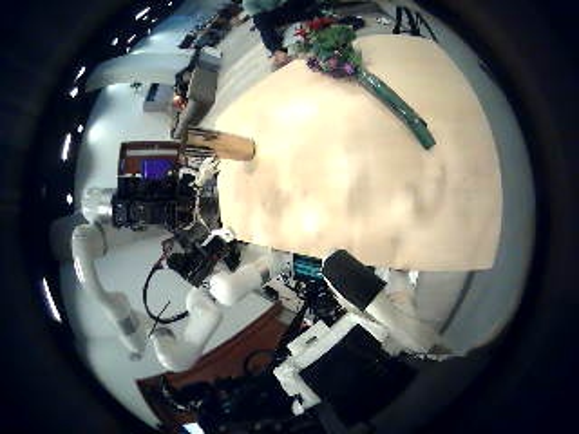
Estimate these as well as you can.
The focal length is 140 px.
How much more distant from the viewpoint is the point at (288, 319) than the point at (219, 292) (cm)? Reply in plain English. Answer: Along the optical axis, the point at (288, 319) lies beyond the point at (219, 292) by 117.2 cm.
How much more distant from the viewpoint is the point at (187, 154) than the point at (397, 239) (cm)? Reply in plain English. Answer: Along the optical axis, the point at (187, 154) lies beyond the point at (397, 239) by 8.2 cm.
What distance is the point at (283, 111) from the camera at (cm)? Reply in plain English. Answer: The distance between the camera and the point at (283, 111) comes out to 43.1 cm.
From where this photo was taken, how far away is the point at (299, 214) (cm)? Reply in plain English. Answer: The point at (299, 214) is at a depth of 45.9 cm.
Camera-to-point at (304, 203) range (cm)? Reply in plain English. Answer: From where the picture was taken, the point at (304, 203) is about 44.0 cm away.
